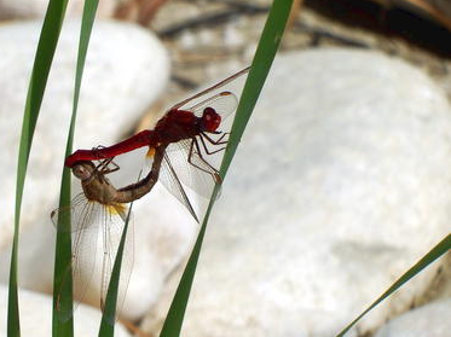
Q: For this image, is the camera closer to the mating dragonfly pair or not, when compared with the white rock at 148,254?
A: yes
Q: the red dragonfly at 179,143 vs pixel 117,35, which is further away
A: pixel 117,35
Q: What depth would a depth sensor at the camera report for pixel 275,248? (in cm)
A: 48.0 centimetres
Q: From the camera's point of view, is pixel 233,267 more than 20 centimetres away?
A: yes
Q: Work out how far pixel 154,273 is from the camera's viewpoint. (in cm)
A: 45.8 centimetres
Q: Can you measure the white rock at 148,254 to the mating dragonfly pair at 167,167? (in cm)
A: 11.5 centimetres
